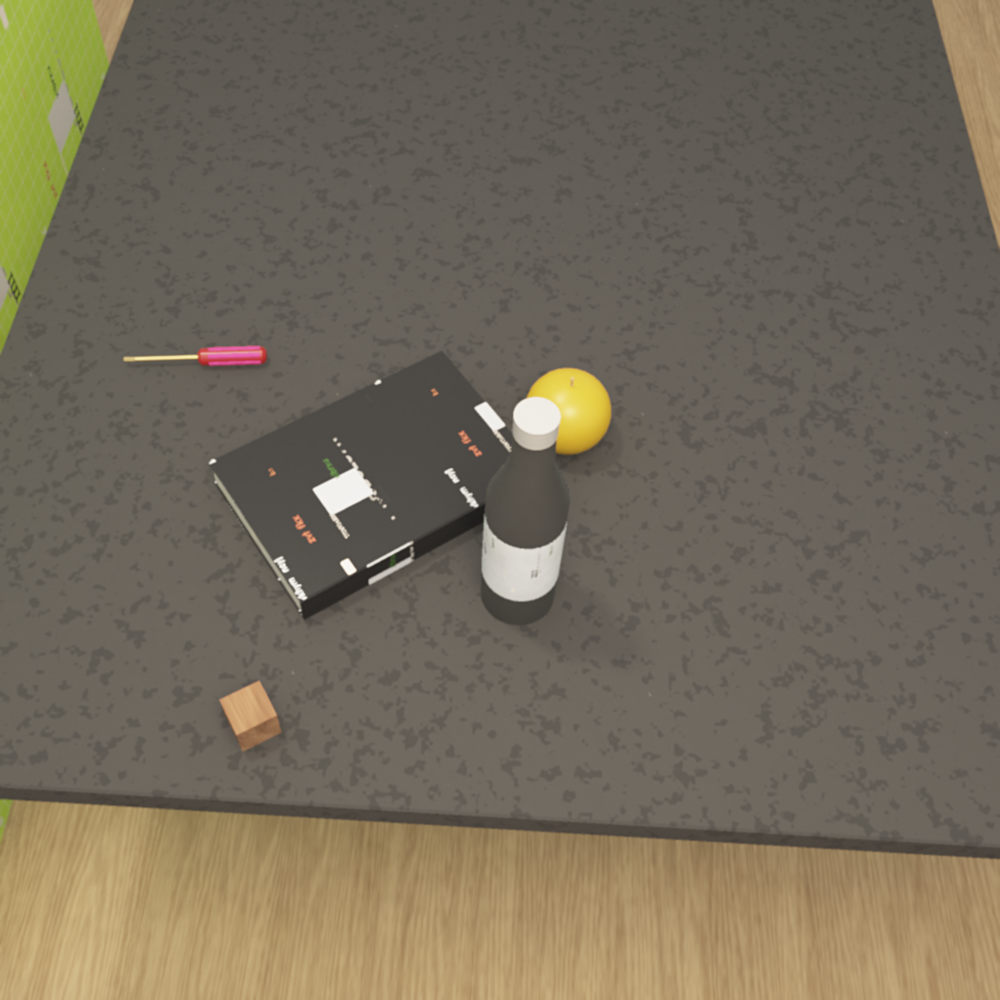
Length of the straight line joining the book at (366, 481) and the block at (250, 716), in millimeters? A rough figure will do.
approx 221 millimeters
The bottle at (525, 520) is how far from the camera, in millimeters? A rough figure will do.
I'd say 812 millimeters.
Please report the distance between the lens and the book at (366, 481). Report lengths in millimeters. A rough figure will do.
969 millimeters from the camera.
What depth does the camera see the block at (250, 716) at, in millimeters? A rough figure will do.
It's roughly 847 millimeters from the lens.
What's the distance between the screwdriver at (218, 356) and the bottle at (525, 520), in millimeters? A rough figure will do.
About 390 millimeters apart.
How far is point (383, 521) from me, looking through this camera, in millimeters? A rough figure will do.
Looks like 948 millimeters.
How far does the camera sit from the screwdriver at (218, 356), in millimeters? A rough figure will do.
1055 millimeters.
